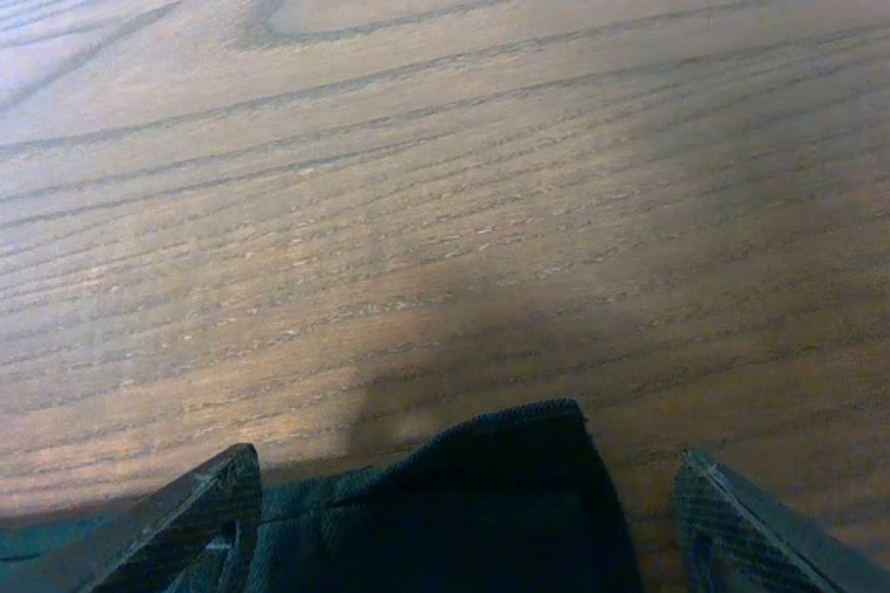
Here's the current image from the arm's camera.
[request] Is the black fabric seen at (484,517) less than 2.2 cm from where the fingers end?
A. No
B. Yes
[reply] B
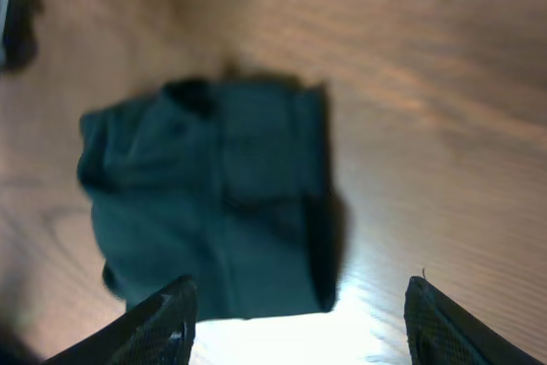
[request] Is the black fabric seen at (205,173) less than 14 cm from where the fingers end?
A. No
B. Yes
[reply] A
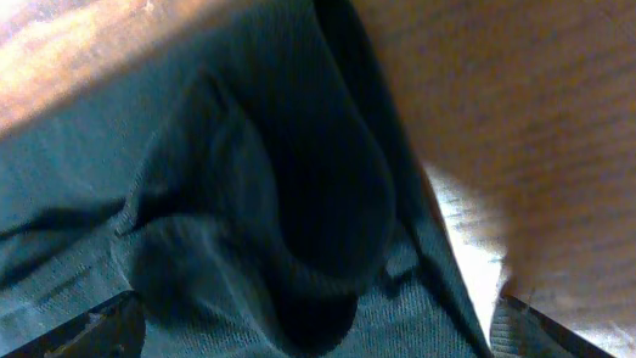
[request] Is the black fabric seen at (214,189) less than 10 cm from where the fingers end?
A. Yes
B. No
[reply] A
